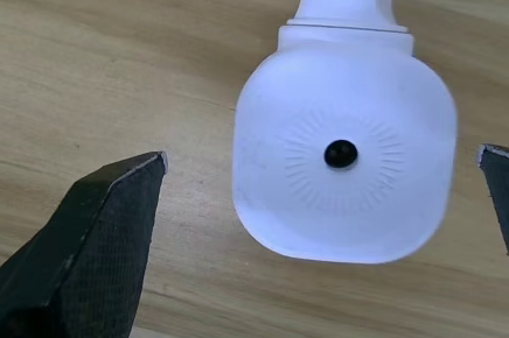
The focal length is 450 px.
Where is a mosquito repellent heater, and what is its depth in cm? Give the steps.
Position in the image: (344, 168)
Edges: (247, 83), (452, 99)
Apparent size = √((452 - 247)² + (99 - 83)²) = 206 px
Real size ≈ 4.9 cm
Distance = focal length · real size / apparent size = 450 · 4.9 / 206 = 10.7 cm
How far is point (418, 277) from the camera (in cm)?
15.9
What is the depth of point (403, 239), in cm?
10.7
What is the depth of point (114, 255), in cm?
7.3
